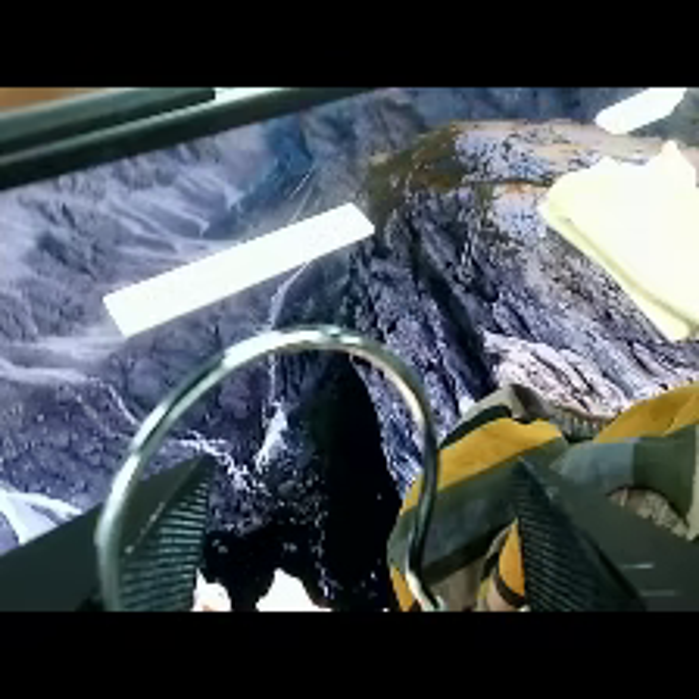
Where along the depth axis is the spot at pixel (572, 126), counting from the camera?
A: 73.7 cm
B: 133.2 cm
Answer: A
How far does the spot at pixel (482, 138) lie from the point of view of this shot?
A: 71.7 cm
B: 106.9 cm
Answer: A
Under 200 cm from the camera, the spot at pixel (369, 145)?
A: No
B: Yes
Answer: B
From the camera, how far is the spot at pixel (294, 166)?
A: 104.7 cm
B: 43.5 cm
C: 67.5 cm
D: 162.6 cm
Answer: C
